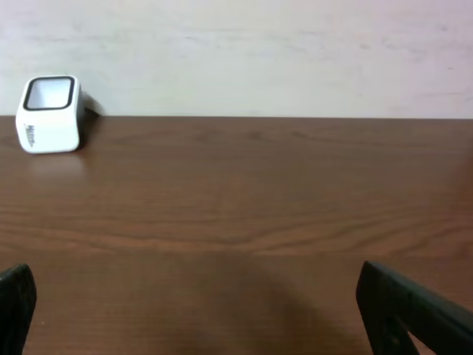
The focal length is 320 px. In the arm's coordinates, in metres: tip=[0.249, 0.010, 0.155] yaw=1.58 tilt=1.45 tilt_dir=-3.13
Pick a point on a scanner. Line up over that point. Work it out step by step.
Scanner: at (49, 113)
Spot straight below the gripper: below the picture
Gap right in the picture ≈ -0.210 m
Gap up in the picture ≈ 0.369 m
Picture right, in the arm's axes = (cos(yaw), sin(yaw)) = (cos(1.58), sin(1.58)) = (-0.009, 1.000)
Picture up, in the arm's axes = (-sin(yaw), cos(yaw)) = (-1.000, -0.009)
Move = gap right × picture right + gap up × picture up = -0.210 × (-0.009, 1.000) + 0.369 × (-1.000, -0.009) = (-0.367, -0.213) m
Target = tip + move = (0.249, 0.010) + (-0.367, -0.213) = (-0.118, -0.203) m
Length of the move = √((-0.367)² + (-0.213)²) = 0.424 m
Already lined up (within 0.02 m)? 0.424 ≥ 0.02, so no
